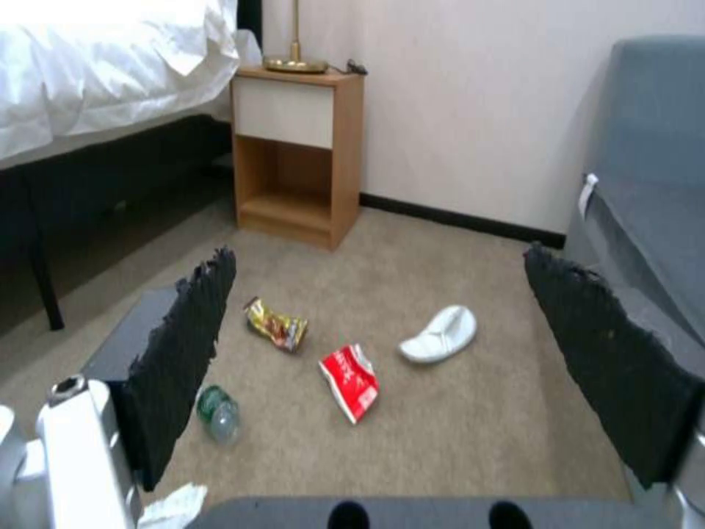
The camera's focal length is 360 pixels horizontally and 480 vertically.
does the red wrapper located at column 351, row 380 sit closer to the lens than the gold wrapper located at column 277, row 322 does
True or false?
True

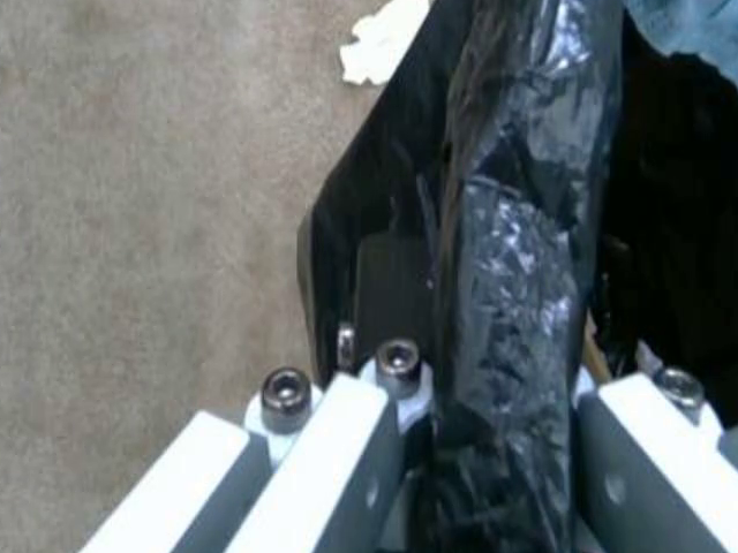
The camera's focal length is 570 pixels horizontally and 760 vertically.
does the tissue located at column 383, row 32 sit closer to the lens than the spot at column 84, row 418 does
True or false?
False

